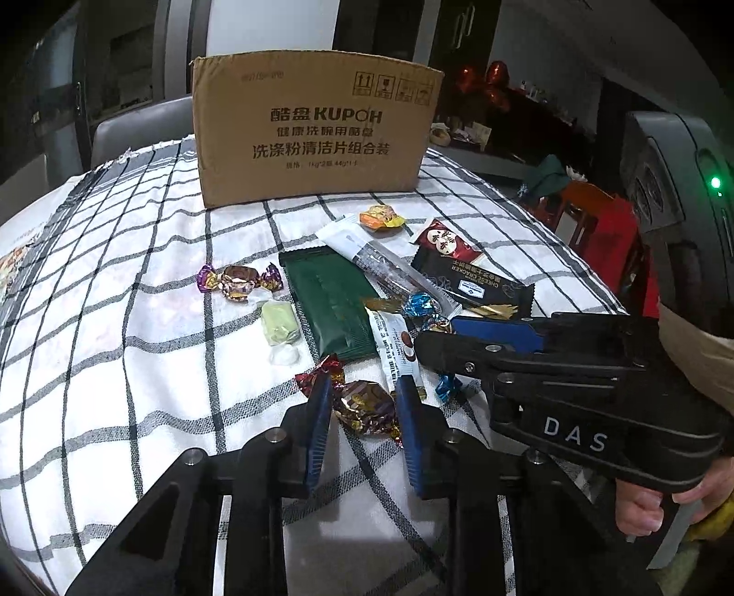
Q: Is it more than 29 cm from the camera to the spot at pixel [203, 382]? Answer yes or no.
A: No.
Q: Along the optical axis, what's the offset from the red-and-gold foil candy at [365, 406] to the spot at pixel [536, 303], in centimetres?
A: Roughly 8.4 cm.
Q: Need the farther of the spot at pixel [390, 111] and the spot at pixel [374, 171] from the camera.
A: The spot at pixel [374, 171].
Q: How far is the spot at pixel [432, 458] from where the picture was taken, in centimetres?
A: Roughly 7.0 cm.
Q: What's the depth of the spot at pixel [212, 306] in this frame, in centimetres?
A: Roughly 15.8 cm.
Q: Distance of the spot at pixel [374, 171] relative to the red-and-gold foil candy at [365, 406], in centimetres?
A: Roughly 24.1 cm.
